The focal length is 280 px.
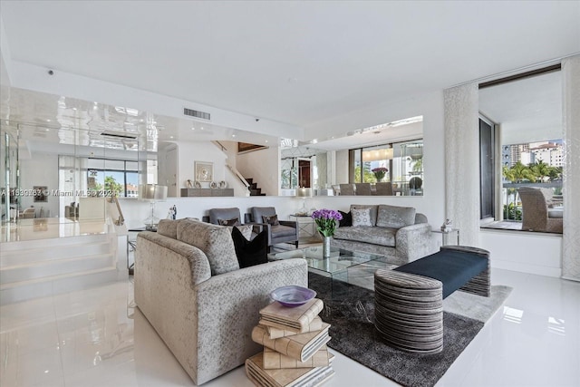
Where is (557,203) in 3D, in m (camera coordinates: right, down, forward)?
(3.70, 0.14, 3.80)

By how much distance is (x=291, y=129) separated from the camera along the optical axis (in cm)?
708

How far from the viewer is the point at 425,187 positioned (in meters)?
4.96

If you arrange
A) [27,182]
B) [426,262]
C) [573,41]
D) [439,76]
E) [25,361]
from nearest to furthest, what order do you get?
[25,361] < [426,262] < [573,41] < [439,76] < [27,182]

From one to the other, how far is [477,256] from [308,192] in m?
4.62

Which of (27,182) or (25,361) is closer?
(25,361)

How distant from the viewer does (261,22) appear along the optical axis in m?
2.84

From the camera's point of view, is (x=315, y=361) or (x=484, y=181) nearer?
(x=315, y=361)

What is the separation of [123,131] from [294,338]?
620cm

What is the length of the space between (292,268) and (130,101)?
4.03m

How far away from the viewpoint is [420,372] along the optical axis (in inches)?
69.7

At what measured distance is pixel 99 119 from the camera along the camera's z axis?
4961mm

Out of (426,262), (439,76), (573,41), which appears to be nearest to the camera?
(426,262)

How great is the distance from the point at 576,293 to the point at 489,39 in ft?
10.1

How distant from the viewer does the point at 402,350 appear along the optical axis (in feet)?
6.63

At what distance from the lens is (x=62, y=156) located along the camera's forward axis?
753 cm

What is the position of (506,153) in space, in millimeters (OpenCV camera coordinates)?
(3778, -697, 4809)

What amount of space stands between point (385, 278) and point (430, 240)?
2.93 m

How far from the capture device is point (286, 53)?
3.46 m

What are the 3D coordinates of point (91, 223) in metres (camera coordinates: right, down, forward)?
(-4.77, 0.72, 6.62)

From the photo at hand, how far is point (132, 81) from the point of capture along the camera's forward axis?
421 cm

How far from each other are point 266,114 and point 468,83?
12.3ft

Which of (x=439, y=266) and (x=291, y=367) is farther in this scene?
(x=439, y=266)
